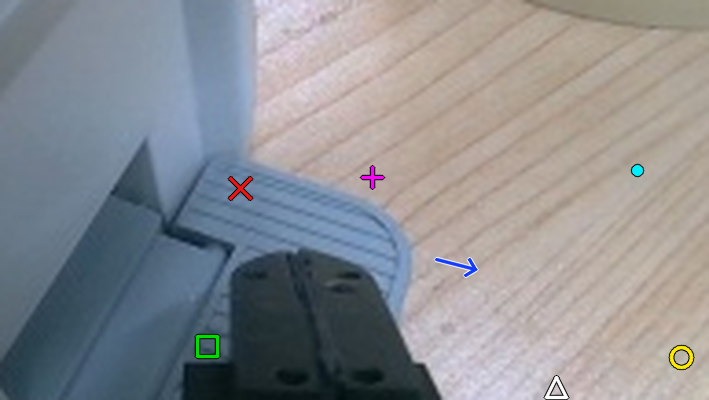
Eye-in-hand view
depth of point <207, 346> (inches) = 4.1
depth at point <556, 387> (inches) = 4.9
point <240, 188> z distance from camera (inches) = 5.2
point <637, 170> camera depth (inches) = 6.0
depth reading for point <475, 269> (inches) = 5.4
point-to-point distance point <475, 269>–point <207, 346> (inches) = 2.0
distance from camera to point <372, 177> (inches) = 5.8
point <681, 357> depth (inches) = 5.1
